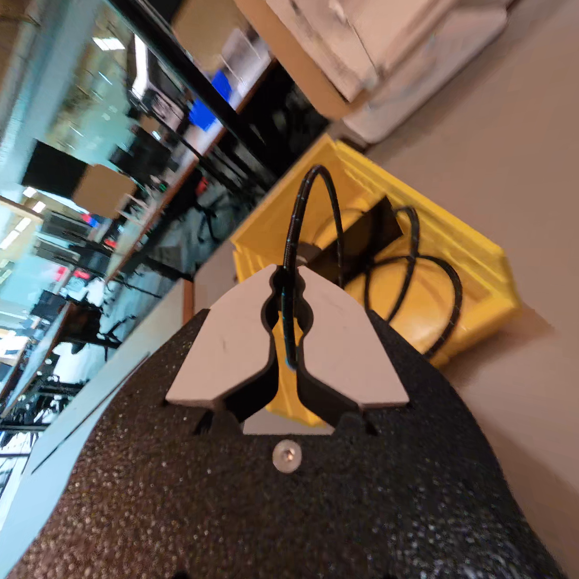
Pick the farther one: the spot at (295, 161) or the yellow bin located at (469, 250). The spot at (295, 161)
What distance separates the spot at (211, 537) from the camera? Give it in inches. 1.5 in
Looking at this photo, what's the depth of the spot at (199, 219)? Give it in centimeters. 325.0 cm
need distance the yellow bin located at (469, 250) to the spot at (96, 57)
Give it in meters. 6.605 m
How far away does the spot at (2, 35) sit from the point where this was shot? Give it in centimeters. 379.8 cm
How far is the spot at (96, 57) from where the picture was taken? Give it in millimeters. 4181 mm
